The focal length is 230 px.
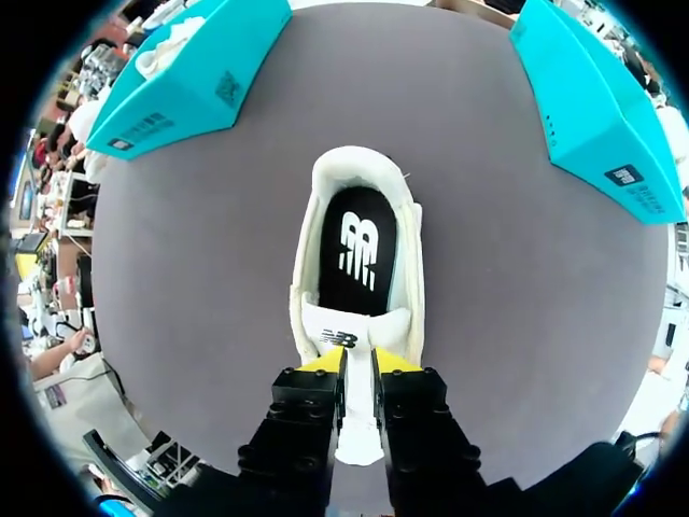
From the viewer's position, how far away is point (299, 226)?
22.0cm

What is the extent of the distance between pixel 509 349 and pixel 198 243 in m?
0.395

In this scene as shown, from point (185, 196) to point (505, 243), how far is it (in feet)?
1.312

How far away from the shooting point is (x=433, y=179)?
206 millimetres

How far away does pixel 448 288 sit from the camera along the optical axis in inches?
8.21

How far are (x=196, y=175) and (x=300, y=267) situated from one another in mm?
245

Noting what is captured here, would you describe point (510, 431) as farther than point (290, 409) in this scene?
Yes

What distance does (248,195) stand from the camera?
8.82 inches

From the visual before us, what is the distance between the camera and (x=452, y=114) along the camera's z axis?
0.199 metres

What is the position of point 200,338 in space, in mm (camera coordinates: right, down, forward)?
(-216, 100, 240)

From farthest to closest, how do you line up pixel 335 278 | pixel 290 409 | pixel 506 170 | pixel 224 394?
pixel 224 394 → pixel 506 170 → pixel 335 278 → pixel 290 409

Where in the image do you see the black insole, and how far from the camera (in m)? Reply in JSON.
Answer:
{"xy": [361, 248], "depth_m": 0.174}

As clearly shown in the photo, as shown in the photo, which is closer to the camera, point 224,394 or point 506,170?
point 506,170

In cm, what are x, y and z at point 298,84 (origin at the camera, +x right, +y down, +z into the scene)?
(-7.8, -23.0, 21.3)

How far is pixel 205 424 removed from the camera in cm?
25.2

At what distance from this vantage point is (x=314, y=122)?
0.702 feet

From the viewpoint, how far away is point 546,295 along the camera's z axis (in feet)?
0.646

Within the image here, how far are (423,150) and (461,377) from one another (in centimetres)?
24.6
